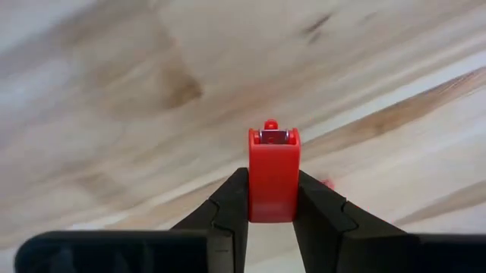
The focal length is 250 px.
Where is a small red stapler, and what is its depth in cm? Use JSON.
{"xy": [273, 152], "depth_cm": 8.1}
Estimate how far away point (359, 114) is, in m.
0.119
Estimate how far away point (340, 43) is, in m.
0.097
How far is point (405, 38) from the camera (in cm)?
10.1
